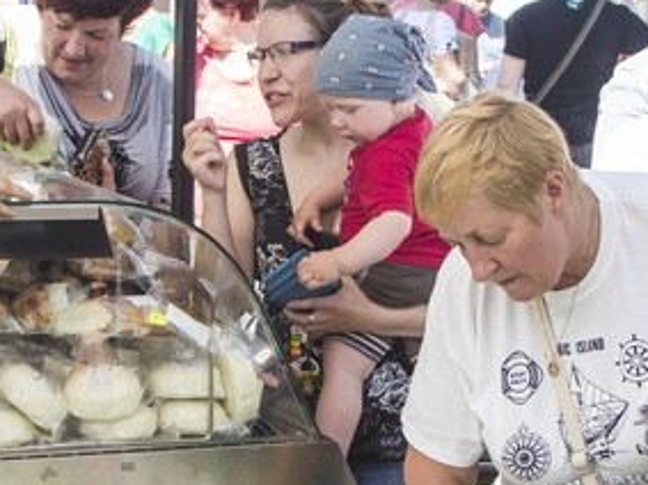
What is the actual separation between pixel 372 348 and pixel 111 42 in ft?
3.28

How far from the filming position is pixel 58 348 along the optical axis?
10.4 ft

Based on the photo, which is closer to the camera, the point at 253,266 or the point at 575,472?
the point at 575,472

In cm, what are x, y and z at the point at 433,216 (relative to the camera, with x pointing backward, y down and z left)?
(-267, -4, -15)

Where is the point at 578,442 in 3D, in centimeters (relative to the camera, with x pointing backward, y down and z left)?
(-270, 28, -36)

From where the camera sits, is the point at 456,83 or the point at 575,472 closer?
the point at 575,472

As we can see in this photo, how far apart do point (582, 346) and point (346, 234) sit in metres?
0.90

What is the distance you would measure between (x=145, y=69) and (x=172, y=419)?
4.77ft

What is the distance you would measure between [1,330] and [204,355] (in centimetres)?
34

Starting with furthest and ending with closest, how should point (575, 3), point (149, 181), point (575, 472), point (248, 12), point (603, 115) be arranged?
point (575, 3)
point (248, 12)
point (603, 115)
point (149, 181)
point (575, 472)

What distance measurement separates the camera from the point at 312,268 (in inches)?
133

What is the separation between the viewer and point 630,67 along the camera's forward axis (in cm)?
516

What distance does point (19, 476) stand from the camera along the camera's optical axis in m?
2.94

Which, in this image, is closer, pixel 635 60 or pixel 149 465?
pixel 149 465

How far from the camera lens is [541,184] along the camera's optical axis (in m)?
2.63

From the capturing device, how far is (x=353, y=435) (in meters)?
3.55

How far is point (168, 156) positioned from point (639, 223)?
1.78m

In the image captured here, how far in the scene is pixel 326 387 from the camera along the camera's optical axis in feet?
11.6

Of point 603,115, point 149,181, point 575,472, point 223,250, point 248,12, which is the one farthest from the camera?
point 248,12

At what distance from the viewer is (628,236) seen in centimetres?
280

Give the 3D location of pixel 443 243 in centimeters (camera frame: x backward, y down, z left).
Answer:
(-359, 0, -22)

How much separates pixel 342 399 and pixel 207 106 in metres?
2.89

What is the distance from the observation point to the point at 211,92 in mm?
6374
